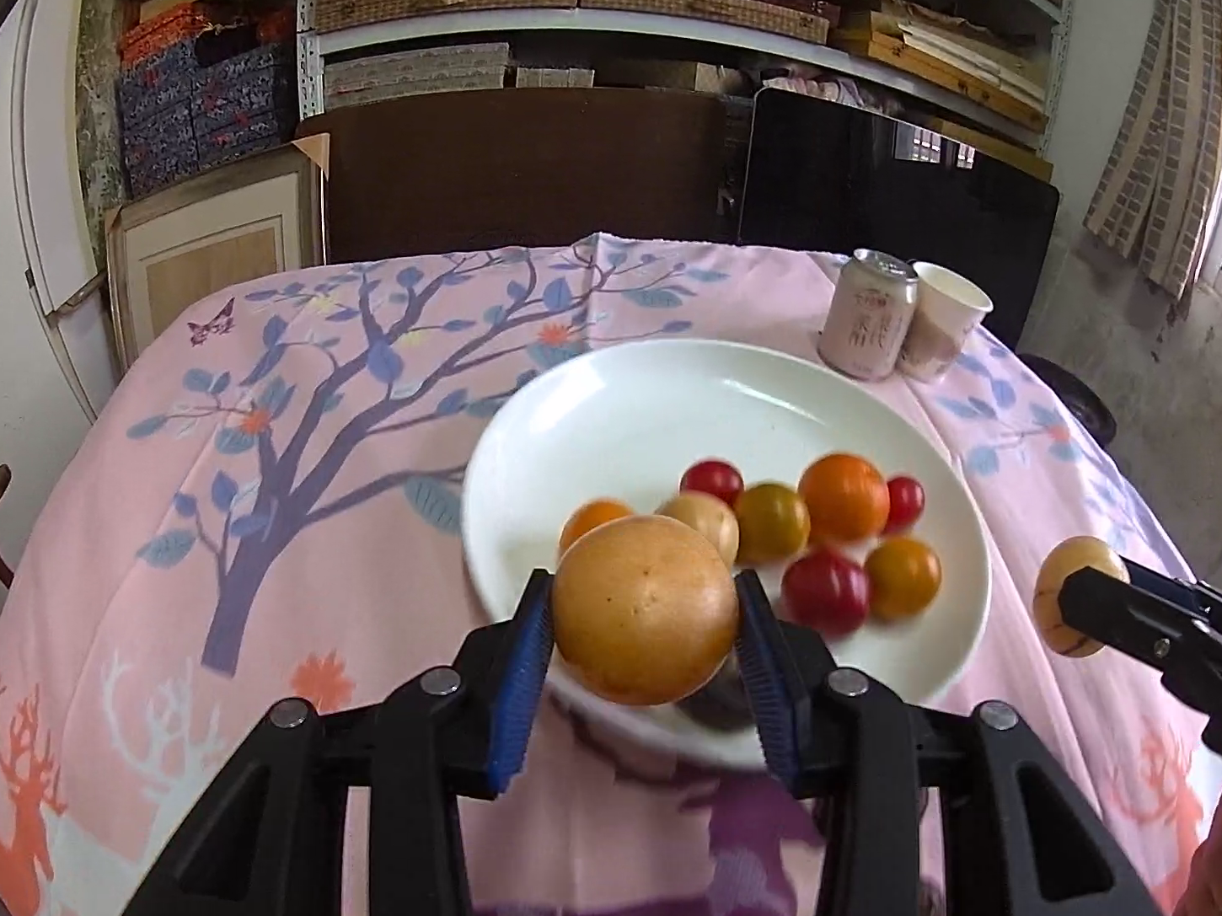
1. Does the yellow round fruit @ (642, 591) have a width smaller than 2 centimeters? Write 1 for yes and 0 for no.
0
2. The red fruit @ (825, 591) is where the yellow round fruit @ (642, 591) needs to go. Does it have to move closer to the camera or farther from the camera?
Farther.
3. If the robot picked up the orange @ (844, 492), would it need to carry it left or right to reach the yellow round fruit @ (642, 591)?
Left.
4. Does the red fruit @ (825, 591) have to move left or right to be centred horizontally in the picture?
Left.
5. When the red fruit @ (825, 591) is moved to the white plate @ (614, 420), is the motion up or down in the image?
Up.
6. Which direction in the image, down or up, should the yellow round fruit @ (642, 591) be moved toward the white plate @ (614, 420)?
Up.
